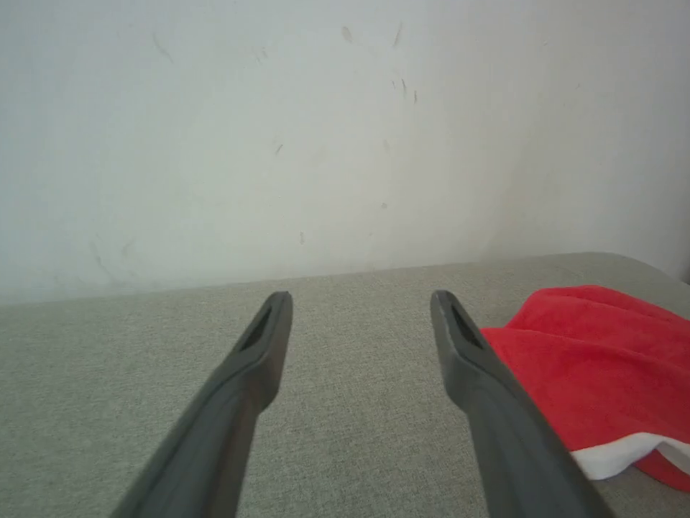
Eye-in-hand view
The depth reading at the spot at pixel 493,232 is 614mm.
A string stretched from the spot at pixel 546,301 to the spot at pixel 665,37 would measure 562mm.
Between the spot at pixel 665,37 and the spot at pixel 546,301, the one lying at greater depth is the spot at pixel 665,37.
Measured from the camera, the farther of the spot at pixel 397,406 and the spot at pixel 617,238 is the spot at pixel 617,238.
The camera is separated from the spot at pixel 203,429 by 63mm.
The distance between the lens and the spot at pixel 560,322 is 273mm.
